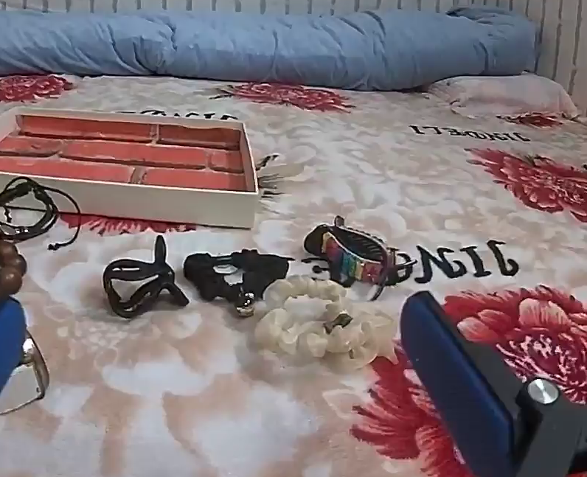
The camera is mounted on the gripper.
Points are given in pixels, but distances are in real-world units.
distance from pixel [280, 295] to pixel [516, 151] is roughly 26.1 inches
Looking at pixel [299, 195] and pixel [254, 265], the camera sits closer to pixel [254, 265].
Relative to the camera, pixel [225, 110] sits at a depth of 29.7 inches.
